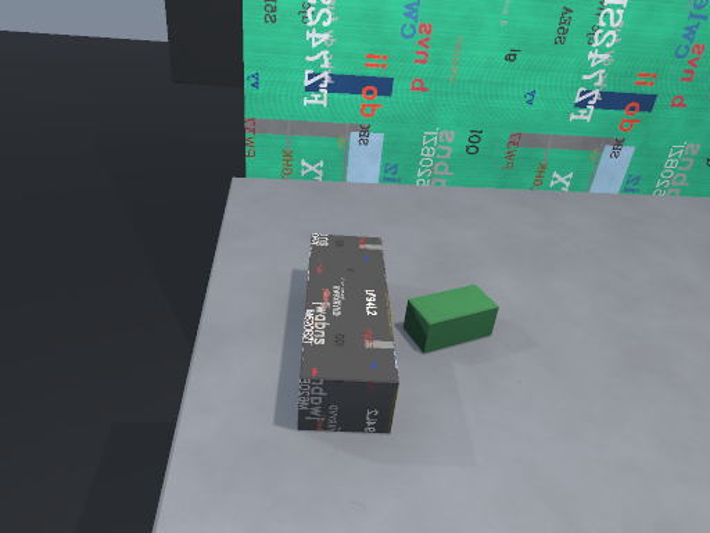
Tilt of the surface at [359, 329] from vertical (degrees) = 90
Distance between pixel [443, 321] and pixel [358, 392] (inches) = 3.4
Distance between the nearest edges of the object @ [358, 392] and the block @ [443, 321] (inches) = 0.6
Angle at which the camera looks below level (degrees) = 33
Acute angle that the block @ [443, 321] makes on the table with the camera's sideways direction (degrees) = 25
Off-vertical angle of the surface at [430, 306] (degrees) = 90
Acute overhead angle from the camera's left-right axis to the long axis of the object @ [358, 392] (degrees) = 89
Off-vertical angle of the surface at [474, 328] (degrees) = 0
